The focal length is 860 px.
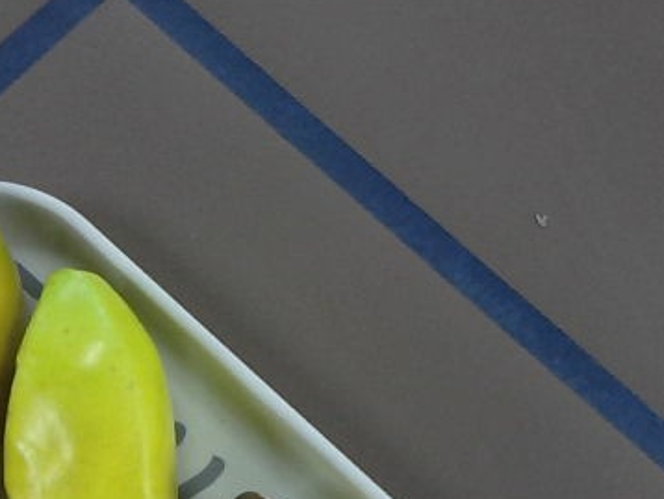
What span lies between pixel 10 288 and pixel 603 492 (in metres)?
0.144

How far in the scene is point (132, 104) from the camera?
0.727 ft

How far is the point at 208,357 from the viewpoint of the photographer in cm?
20.2

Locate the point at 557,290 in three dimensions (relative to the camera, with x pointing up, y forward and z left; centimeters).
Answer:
(-1.0, 21.6, -5.7)

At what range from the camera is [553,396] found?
0.210 meters

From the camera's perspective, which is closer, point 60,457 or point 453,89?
point 60,457

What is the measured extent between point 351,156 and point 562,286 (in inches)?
2.49

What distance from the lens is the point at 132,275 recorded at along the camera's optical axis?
0.205m

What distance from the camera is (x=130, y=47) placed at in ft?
0.738

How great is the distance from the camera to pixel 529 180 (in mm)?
222

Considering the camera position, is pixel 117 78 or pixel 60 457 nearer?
pixel 60 457

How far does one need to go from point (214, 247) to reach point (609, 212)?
10.2 centimetres

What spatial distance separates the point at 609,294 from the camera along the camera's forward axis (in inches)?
8.52

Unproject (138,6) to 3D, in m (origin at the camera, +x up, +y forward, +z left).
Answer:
(0.063, 0.227, 0.050)

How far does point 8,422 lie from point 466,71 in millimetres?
139

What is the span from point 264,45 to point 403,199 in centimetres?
5.5

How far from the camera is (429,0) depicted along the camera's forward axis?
0.759ft

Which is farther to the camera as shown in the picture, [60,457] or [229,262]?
[229,262]

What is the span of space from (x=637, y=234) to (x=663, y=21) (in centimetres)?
6.2

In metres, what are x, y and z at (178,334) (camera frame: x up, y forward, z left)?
(-0.020, 0.203, 0.035)

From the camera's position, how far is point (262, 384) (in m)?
0.202
